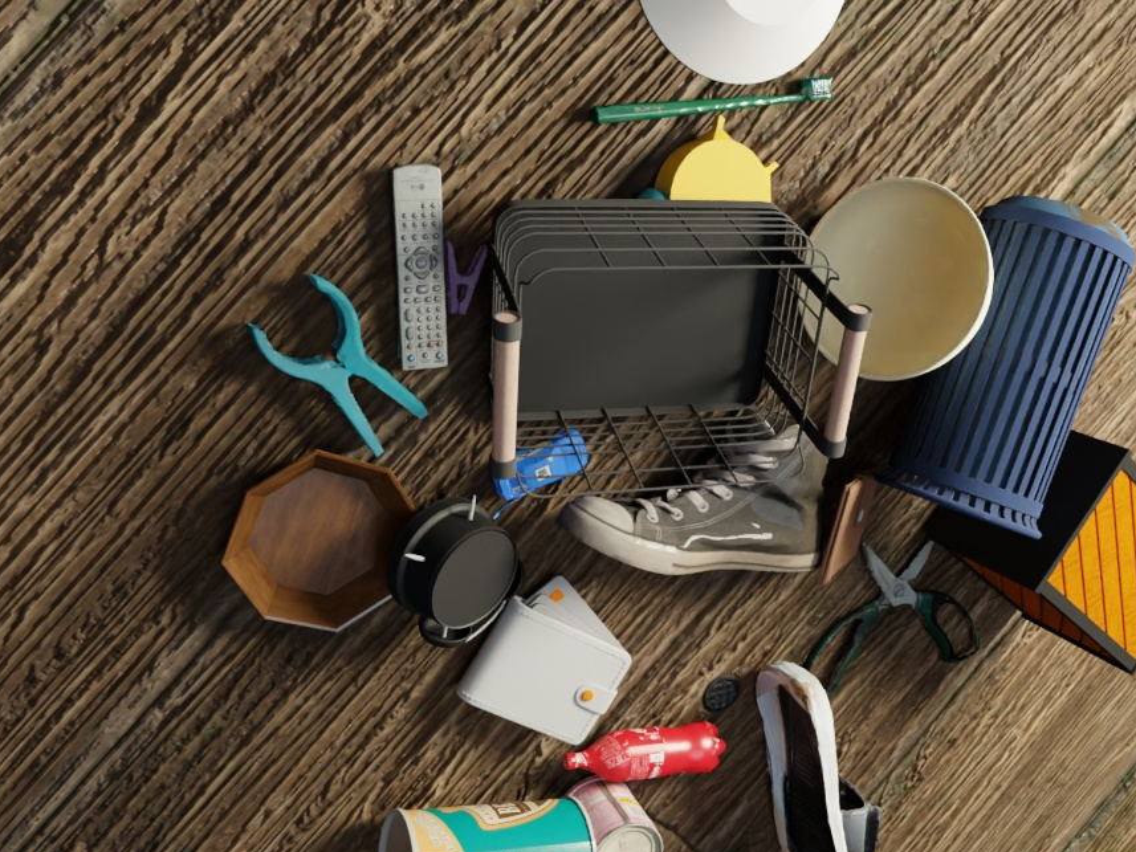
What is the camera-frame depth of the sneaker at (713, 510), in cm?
92.5
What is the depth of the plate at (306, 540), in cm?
83.3
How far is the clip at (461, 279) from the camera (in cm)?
82.3
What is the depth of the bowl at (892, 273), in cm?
92.8
